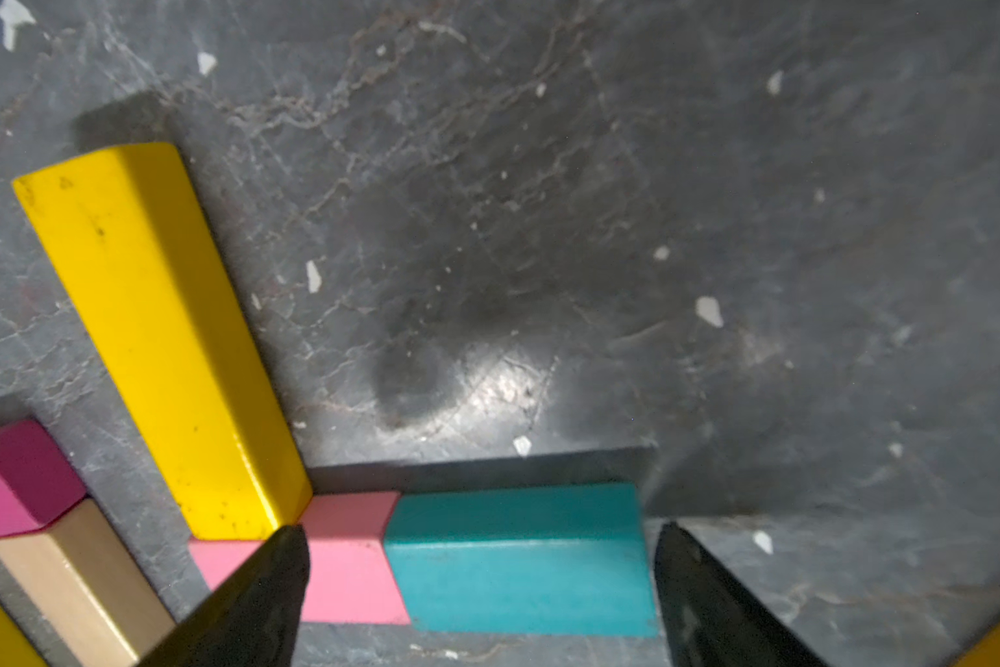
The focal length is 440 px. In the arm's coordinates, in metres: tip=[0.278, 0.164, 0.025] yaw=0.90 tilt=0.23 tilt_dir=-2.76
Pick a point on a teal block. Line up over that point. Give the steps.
Teal block: pixel (520, 561)
Going straight down, the gripper lands at: (496, 535)
Gap right in the picture ≈ 0.006 m
Gap up in the picture ≈ -0.004 m
Picture right, in the arm's axes = (cos(yaw), sin(yaw)) = (cos(0.90), sin(0.90)) = (0.622, 0.783)
Picture up, in the arm's axes = (-sin(yaw), cos(yaw)) = (-0.783, 0.622)
Move = gap right · picture right + gap up · picture up = 0.006 · (0.622, 0.783) + (-0.004) · (-0.783, 0.622) = (0.007, 0.002) m
Target = tip + move = (0.278, 0.164) + (0.007, 0.002) = (0.285, 0.166) m
Distance to move = √(0.007² + 0.002²) = 0.007 m
Lined up already (within 0.02 m)? 0.007 < 0.02, so yes
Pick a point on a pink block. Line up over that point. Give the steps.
Pink block: pixel (352, 580)
Going straight down, the gripper lands at: (496, 535)
Gap right in the picture ≈ -0.037 m
Gap up in the picture ≈ -0.021 m
Picture right, in the arm's axes = (cos(yaw), sin(yaw)) = (cos(0.90), sin(0.90)) = (0.622, 0.783)
Picture up, in the arm's axes = (-sin(yaw), cos(yaw)) = (-0.783, 0.622)
Move = gap right · picture right + gap up · picture up = -0.037 · (0.622, 0.783) + (-0.021) · (-0.783, 0.622) = (-0.007, -0.042) m
Target = tip + move = (0.278, 0.164) + (-0.007, -0.042) = (0.271, 0.122) m
Distance to move = √((-0.007)² + (-0.042)²) = 0.043 m
Lined up already (within 0.02 m)? 0.043 ≥ 0.02, so no
